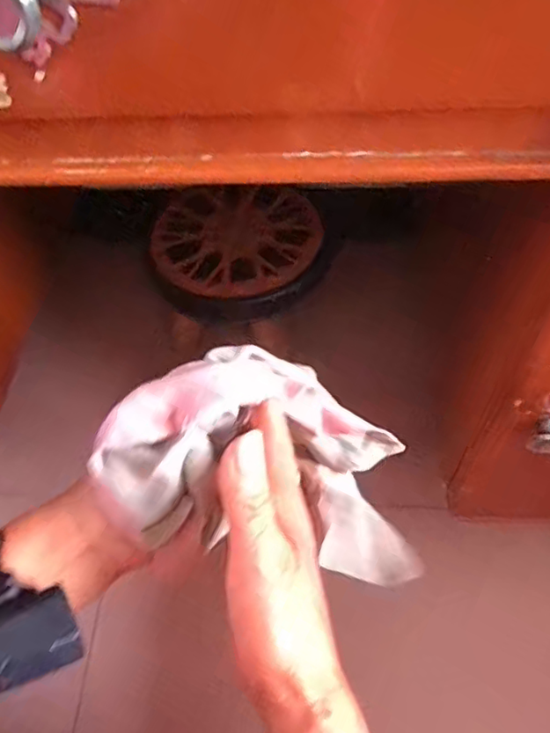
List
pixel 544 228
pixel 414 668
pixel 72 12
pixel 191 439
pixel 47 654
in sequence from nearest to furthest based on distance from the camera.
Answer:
pixel 72 12, pixel 47 654, pixel 191 439, pixel 544 228, pixel 414 668

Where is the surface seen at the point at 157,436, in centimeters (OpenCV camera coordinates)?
(-6.4, 3.8, 31.5)

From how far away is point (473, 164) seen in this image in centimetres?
29.0

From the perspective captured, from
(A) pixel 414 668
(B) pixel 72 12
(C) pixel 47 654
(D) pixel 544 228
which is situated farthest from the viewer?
(A) pixel 414 668

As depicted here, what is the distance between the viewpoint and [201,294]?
30.58 inches

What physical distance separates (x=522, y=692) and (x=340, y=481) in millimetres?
515

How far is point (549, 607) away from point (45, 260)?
753 millimetres

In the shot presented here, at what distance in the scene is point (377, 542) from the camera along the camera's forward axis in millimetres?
419

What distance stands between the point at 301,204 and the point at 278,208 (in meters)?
0.032

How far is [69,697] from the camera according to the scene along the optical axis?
688mm

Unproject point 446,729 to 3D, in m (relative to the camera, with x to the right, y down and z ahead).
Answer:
(0.220, 0.464, 0.750)

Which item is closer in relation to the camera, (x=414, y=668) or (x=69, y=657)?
(x=69, y=657)

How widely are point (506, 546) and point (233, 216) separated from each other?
0.595 meters

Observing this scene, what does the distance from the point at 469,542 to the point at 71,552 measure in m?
0.657

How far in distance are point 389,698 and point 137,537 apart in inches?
25.05

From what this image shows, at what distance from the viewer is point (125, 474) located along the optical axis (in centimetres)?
31.4

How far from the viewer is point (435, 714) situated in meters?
0.765

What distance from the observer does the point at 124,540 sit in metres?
0.321

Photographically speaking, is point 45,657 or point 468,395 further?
point 468,395

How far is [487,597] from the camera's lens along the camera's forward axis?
79.2 centimetres

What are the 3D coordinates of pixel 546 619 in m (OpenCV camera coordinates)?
(0.343, 0.320, 0.739)

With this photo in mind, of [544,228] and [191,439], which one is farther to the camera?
[544,228]

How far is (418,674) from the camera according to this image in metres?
0.795
